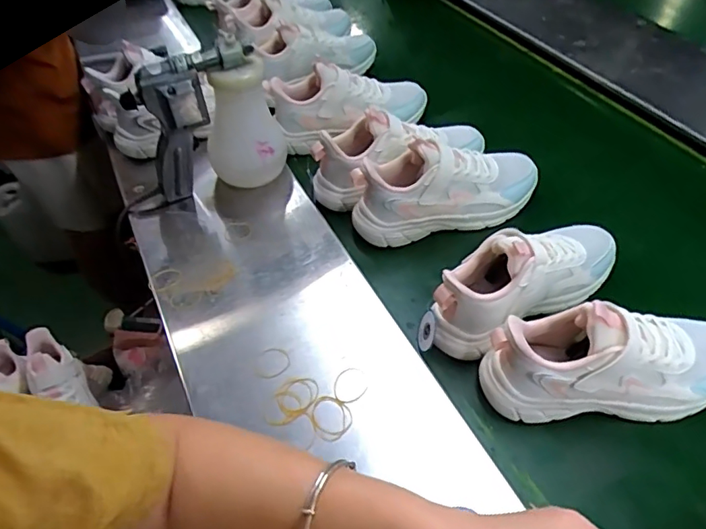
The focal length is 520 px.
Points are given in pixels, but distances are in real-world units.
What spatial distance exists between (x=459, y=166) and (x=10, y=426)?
1.733 ft

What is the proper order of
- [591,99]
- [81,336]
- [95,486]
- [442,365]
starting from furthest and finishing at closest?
[81,336]
[591,99]
[442,365]
[95,486]

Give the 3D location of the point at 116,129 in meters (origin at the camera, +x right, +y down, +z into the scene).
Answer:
(-0.336, -0.192, 0.737)

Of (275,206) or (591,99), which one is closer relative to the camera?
(275,206)

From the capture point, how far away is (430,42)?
3.437ft

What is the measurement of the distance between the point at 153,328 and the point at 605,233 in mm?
776

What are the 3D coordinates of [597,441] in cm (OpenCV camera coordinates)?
(24.2, 17.6, 51.3)

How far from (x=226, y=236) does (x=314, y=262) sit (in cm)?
12.3

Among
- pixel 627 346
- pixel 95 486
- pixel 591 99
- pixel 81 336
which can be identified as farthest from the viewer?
pixel 81 336

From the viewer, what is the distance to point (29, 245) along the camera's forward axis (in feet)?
4.69

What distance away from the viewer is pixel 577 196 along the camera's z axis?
733 millimetres

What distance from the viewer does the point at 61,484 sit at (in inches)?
10.81

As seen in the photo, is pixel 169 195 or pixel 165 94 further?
pixel 169 195

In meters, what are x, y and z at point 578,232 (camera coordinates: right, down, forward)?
(0.264, -0.037, 0.606)

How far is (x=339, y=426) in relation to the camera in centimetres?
50.4

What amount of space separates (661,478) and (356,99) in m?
0.60

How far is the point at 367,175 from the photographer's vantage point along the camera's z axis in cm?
61.9

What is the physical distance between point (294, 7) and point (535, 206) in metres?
0.53

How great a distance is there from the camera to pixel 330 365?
54.1 centimetres

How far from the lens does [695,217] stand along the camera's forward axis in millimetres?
711

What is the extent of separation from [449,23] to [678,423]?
2.765 feet

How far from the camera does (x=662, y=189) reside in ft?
2.42

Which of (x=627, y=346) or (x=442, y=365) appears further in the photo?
(x=442, y=365)
